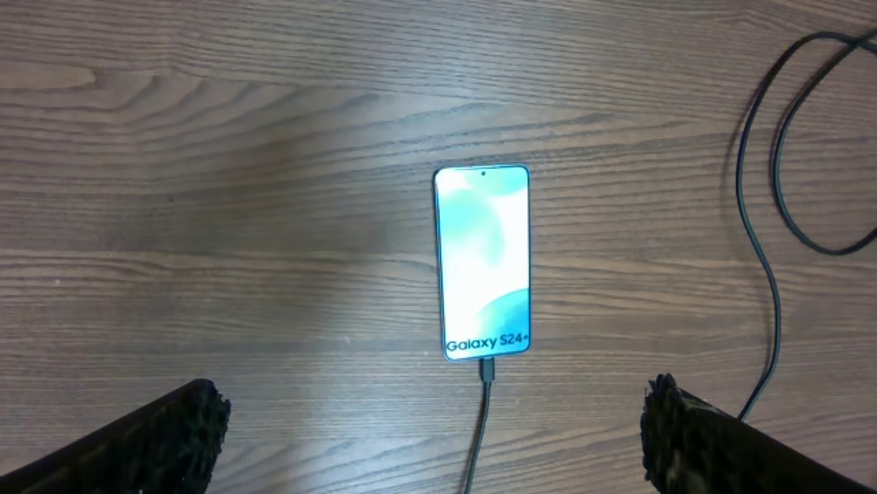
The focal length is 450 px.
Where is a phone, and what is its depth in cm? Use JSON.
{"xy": [483, 192], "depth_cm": 34.5}
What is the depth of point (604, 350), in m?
0.405
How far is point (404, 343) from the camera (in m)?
0.369
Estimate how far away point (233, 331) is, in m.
0.342
